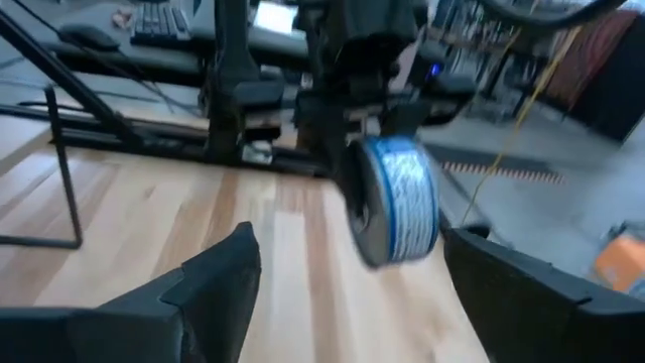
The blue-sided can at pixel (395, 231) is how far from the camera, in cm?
17.7 centimeters
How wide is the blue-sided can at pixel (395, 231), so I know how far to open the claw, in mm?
40 millimeters
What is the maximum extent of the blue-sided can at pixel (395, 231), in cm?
7.2 centimeters
